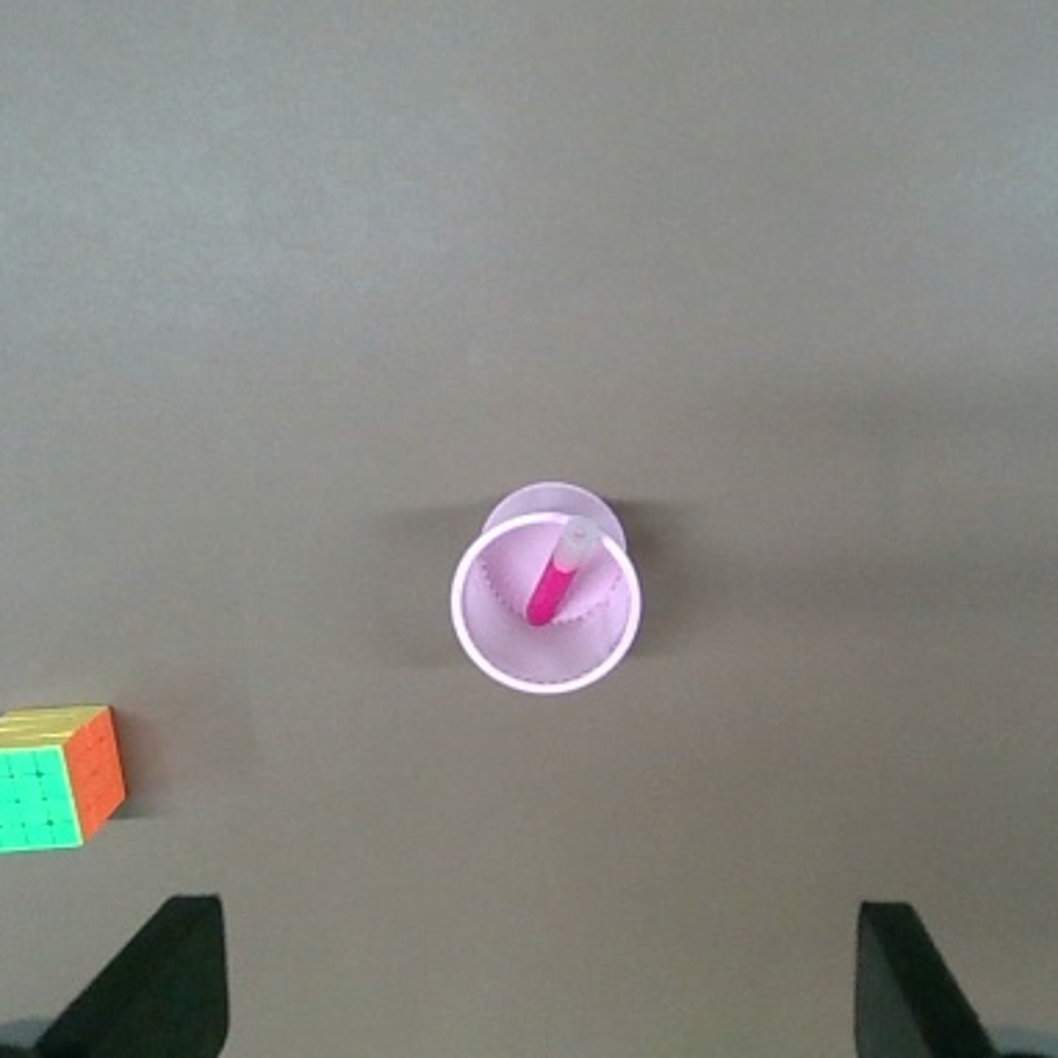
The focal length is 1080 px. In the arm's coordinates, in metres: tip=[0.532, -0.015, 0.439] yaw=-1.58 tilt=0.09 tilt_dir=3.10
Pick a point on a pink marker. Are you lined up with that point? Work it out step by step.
Pink marker: at (580, 535)
Where the gripper would land: (589, 564)
Gap right in the picture ≈ -0.004 m
Gap up in the picture ≈ 0.014 m
Picture right, in the arm's axes = (cos(yaw), sin(yaw)) = (cos(-1.58), sin(-1.58)) = (-0.009, -1.000)
Picture up, in the arm's axes = (-sin(yaw), cos(yaw)) = (1.000, -0.009)
Move = gap right · picture right + gap up · picture up = -0.004 · (-0.009, -1.000) + 0.014 · (1.000, -0.009) = (0.014, 0.004) m
Goal = tip + move = (0.532, -0.015) + (0.014, 0.004) = (0.546, -0.011) m
Length of the move = √(0.014² + 0.004²) = 0.015 m
Lined up (within 0.02 m)? 0.015 < 0.02, so yes
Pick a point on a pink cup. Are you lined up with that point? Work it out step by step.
Pink cup: at (580, 646)
Where the gripper would land: (589, 564)
Gap right in the picture ≈ -0.008 m
Gap up in the picture ≈ -0.054 m
Picture right, in the arm's axes = (cos(yaw), sin(yaw)) = (cos(-1.58), sin(-1.58)) = (-0.009, -1.000)
Picture up, in the arm's axes = (-sin(yaw), cos(yaw)) = (1.000, -0.009)
Move = gap right · picture right + gap up · picture up = -0.008 · (-0.009, -1.000) + (-0.054) · (1.000, -0.009) = (-0.054, 0.008) m
Goal = tip + move = (0.532, -0.015) + (-0.054, 0.008) = (0.478, -0.007) m
Length of the move = √((-0.054)² + 0.008²) = 0.055 m
Lined up (within 0.02 m)? 0.055 ≥ 0.02, so no
